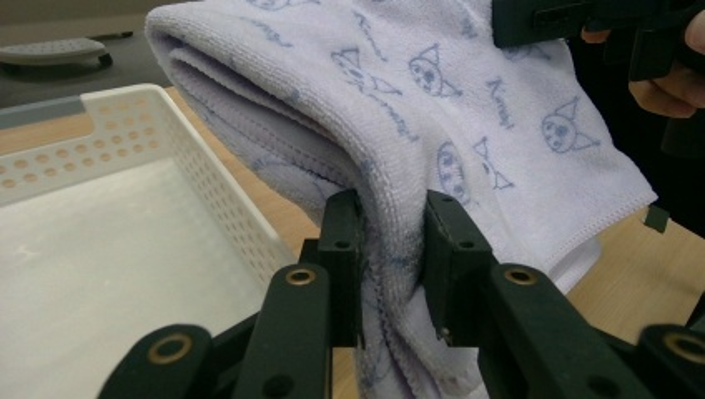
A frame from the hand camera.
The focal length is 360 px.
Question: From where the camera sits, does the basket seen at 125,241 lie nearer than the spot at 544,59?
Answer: nope

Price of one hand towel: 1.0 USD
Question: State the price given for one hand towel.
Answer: 1.0 USD

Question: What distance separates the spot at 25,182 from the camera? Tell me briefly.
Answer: It's roughly 318 millimetres from the lens.

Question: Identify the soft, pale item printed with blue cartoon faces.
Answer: It is a cloth that looks like a towel.

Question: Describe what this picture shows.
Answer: Dark gripper jaws hold a pale lavender cloth with blue cartoon animal drawings above a wooden surface, next to a white plastic basket.

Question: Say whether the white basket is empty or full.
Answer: The part of the white basket in view is empty.

